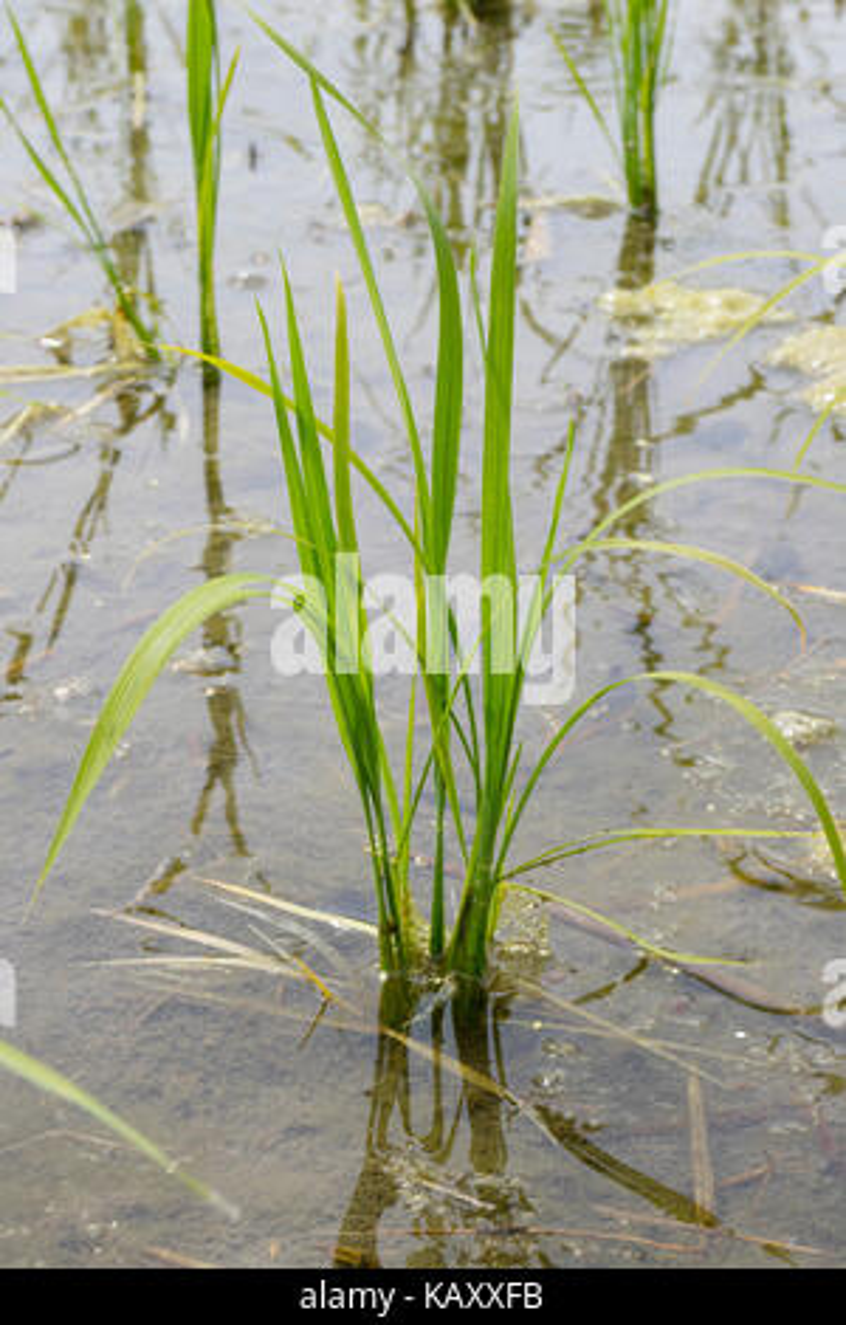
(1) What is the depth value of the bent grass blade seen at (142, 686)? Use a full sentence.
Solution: From where the picture was taken, the bent grass blade seen at (142, 686) is about 865 millimeters away.
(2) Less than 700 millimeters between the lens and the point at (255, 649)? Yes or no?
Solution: no
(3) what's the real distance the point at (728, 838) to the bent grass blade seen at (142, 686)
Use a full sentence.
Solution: The straight-line distance between the point at (728, 838) and the bent grass blade seen at (142, 686) is 366 millimeters.
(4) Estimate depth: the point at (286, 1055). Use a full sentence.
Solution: As far as I can tell, the point at (286, 1055) is 991 millimeters from the camera.
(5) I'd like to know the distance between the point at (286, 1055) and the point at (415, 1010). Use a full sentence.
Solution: The point at (286, 1055) and the point at (415, 1010) sit about 61 millimeters from each other.
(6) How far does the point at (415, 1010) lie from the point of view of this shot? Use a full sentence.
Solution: The depth of the point at (415, 1010) is 1012 millimeters.
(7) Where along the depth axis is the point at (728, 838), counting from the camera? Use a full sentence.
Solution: The image puts the point at (728, 838) at a depth of 1118 millimeters.
